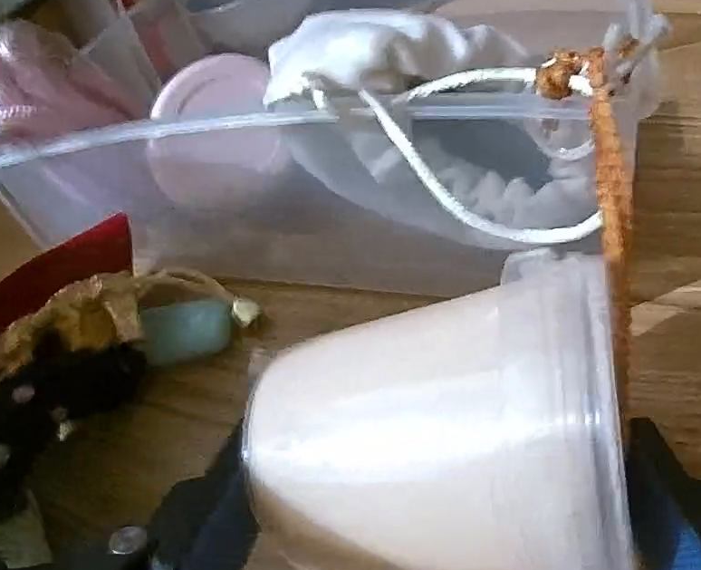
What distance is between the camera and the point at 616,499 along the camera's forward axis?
0.08 meters

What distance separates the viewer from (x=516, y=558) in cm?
8.1

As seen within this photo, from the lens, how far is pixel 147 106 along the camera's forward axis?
0.29 m

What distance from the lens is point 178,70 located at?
310 mm

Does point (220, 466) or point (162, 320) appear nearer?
point (220, 466)

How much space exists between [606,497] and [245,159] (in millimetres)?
120

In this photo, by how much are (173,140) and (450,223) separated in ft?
0.27

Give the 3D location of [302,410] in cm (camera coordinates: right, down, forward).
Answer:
(-0.9, 2.3, 10.0)

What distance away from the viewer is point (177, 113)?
192 millimetres

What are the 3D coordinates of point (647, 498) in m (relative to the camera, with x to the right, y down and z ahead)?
(0.050, 0.038, 0.082)

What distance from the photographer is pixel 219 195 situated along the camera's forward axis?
16.8 cm

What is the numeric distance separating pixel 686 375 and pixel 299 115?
0.12 meters

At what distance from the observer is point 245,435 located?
0.10m

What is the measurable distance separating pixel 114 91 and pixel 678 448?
10.37 inches

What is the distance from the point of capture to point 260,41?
1.008ft

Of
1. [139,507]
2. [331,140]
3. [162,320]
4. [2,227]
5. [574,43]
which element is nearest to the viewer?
[331,140]

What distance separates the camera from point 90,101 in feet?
0.74

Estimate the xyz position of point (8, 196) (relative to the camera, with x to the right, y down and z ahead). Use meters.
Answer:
(-0.158, -0.039, 0.219)

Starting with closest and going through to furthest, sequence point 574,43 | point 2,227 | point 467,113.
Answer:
1. point 467,113
2. point 574,43
3. point 2,227

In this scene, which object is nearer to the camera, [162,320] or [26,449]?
[26,449]

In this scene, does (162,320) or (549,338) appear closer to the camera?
(549,338)

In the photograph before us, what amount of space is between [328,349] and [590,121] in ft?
0.23

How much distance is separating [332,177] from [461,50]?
4.7 cm
